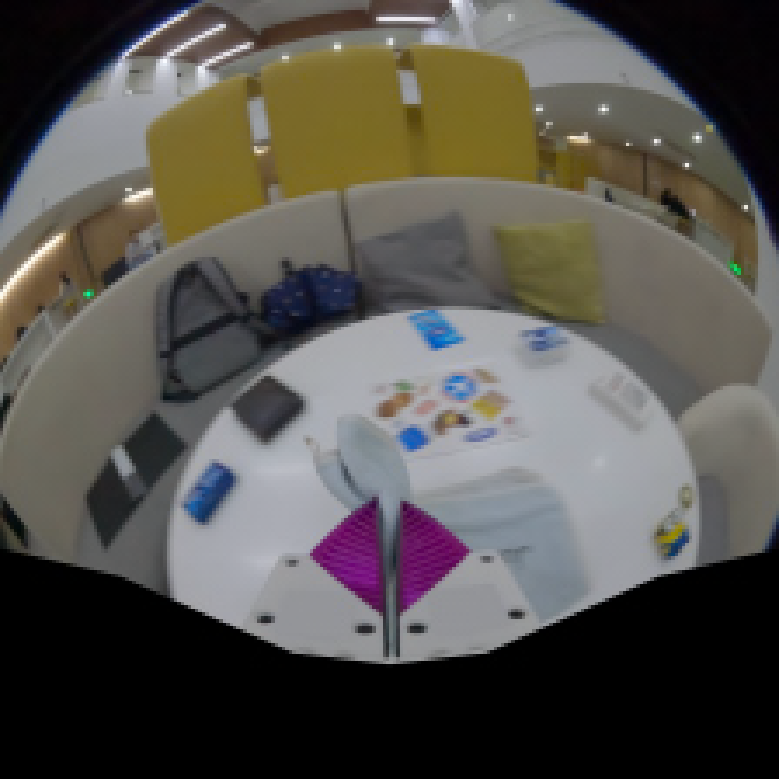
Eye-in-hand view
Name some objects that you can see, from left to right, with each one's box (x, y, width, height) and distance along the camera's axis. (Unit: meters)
gray backpack: [156, 257, 105, 143], 0.912 m
blue snack packet: [184, 463, 52, 59], 0.347 m
black wallet: [233, 376, 70, 66], 0.452 m
dark blue bag: [261, 261, 97, 73], 1.030 m
gray pillow: [355, 212, 146, 101], 1.014 m
colorful sticker sheet: [369, 365, 160, 94], 0.438 m
blue snack packet: [410, 310, 53, 41], 0.578 m
yellow pillow: [494, 223, 111, 100], 0.932 m

